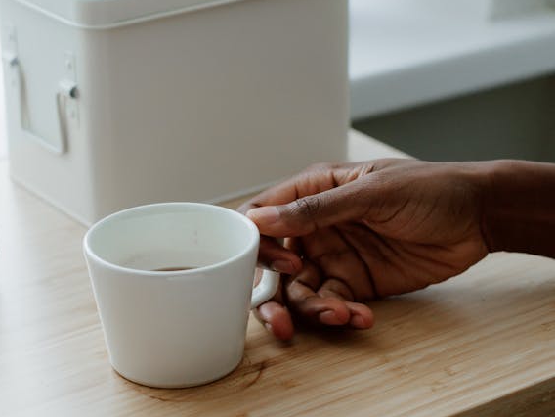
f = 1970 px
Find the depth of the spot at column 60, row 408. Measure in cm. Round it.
97 cm
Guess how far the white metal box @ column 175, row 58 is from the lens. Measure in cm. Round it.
111 cm
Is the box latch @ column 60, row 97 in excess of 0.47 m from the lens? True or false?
true
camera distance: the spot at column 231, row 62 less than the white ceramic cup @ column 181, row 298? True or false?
false
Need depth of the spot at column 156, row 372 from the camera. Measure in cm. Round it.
98 cm
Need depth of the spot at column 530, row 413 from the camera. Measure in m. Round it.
0.97 m
